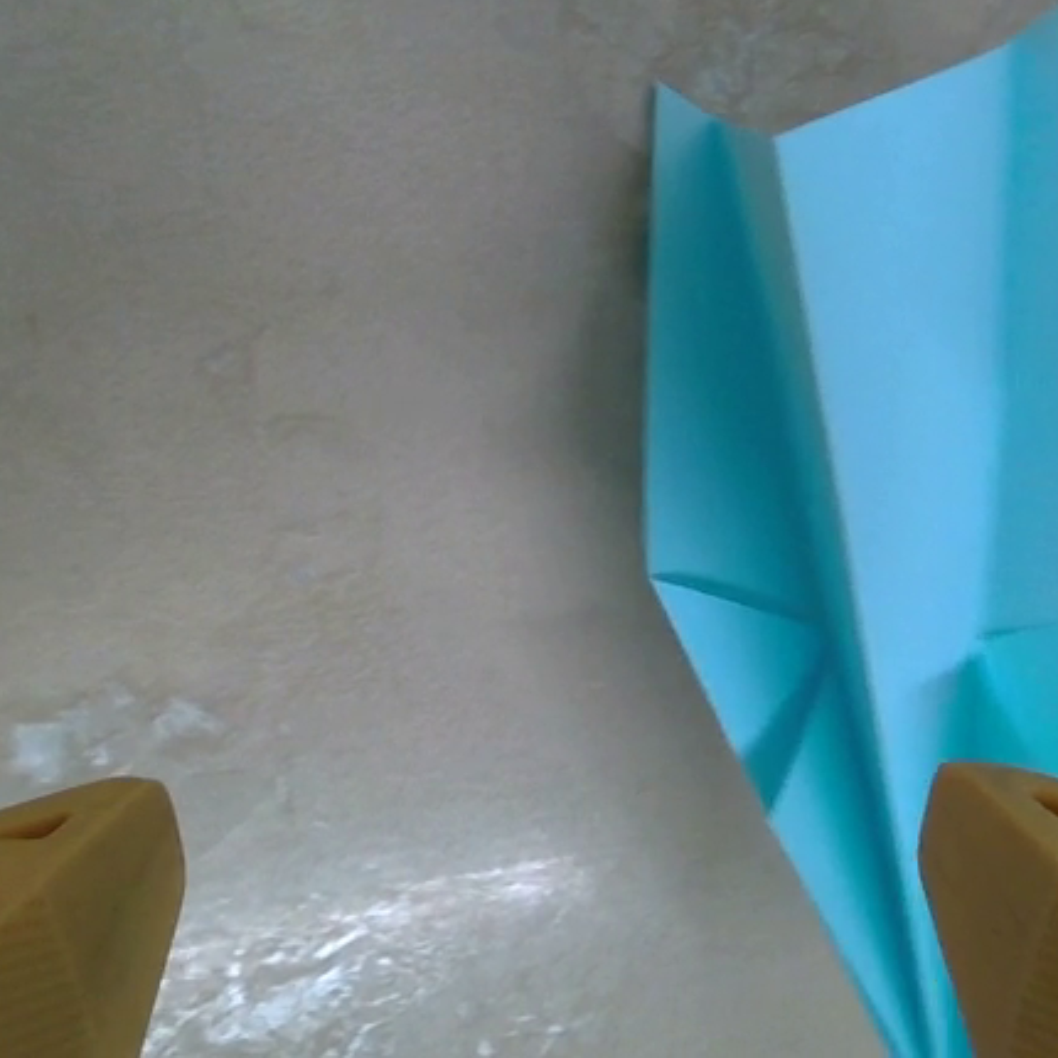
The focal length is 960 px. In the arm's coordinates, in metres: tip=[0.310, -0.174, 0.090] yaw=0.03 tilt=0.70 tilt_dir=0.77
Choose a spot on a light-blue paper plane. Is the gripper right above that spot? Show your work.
Light-blue paper plane: pixel (950, 313)
Where the gripper would land: (300, 666)
Gap right in the picture ~ 0.100 m
Gap up in the picture ~ 0.059 m
Picture right, in the arm's axes = (cos(yaw), sin(yaw)) = (cos(0.03), sin(0.03)) = (1.000, 0.030)
Picture up, in the arm's axes = (-sin(yaw), cos(yaw)) = (-0.030, 1.000)
Move = gap right * picture right + gap up * picture up = 0.100 * (1.000, 0.030) + 0.059 * (-0.030, 1.000) = (0.098, 0.062) m
Target = tip + move = (0.310, -0.174) + (0.098, 0.062) = (0.408, -0.112) m
Length of the move = sqrt(0.098**2 + 0.062**2) = 0.116 m
Lined up (within 0.02 m)? 0.116 >= 0.02, so no
